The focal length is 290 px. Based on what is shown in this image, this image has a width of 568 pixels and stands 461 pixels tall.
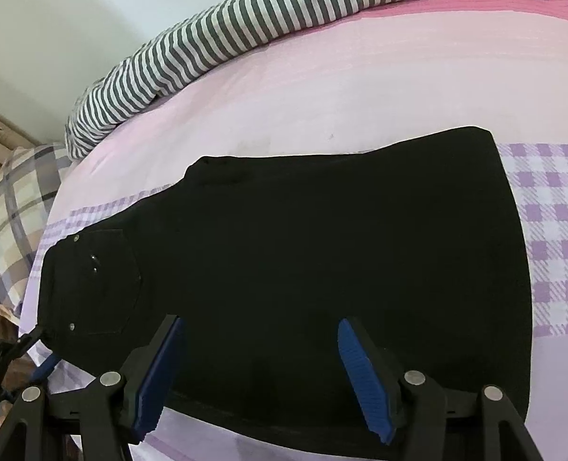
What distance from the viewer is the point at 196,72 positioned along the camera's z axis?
0.404 metres

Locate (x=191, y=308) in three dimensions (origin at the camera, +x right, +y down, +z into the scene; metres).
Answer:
(-0.071, 0.060, 0.211)

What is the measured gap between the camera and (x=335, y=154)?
224 mm

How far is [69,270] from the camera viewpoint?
11.76 inches

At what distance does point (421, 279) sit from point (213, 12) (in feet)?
1.464

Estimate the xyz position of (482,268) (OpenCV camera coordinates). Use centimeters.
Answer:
(10.8, 1.9, 13.0)

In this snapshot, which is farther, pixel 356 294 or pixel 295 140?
pixel 295 140

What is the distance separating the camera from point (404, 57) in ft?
0.806

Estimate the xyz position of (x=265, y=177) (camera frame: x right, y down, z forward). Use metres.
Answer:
(-0.015, -0.043, 0.231)

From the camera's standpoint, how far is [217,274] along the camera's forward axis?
21.1 cm

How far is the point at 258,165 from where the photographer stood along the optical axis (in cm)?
24.9

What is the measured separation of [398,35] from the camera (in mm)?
266

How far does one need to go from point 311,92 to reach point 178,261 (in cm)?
21.3

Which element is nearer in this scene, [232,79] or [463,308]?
[463,308]

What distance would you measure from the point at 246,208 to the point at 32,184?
0.732 m

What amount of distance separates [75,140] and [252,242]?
57.1cm

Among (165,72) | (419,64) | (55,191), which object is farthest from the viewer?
(55,191)

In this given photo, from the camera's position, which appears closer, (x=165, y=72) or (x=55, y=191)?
(x=165, y=72)

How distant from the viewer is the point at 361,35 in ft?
0.963

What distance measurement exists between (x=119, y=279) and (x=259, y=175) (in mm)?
178

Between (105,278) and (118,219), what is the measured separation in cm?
6.8

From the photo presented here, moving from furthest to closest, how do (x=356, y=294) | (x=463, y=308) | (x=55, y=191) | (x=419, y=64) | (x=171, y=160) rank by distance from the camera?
(x=55, y=191) → (x=171, y=160) → (x=419, y=64) → (x=356, y=294) → (x=463, y=308)

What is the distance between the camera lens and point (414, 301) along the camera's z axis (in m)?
0.144
